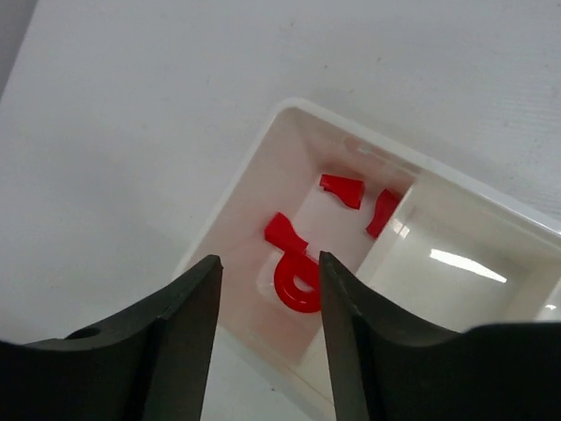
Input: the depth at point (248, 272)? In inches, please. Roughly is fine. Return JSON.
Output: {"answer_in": 11}
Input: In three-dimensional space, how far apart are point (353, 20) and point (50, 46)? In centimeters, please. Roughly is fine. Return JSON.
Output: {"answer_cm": 38}
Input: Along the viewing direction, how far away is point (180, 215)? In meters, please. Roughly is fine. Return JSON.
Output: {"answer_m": 0.34}
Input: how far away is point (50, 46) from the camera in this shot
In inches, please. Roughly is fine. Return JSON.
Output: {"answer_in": 18}
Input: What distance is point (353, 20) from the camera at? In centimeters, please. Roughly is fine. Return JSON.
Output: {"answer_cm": 32}
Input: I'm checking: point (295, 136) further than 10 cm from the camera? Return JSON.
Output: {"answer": true}
